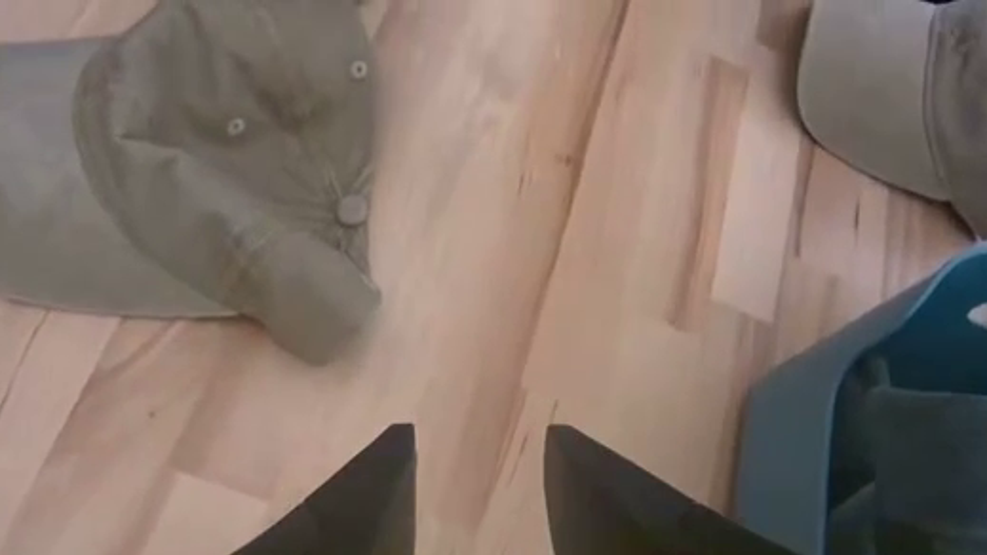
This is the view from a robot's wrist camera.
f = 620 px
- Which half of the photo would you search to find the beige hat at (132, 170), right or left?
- Left
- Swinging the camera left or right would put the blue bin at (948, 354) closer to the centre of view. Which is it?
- Right
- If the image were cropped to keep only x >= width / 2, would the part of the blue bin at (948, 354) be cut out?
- No
